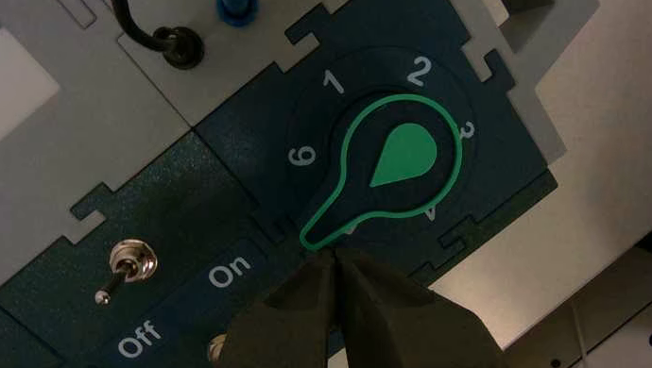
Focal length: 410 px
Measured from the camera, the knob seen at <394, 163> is 14 cm away.
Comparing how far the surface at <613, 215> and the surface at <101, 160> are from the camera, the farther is the surface at <613, 215>.
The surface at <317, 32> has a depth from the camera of 14 cm.
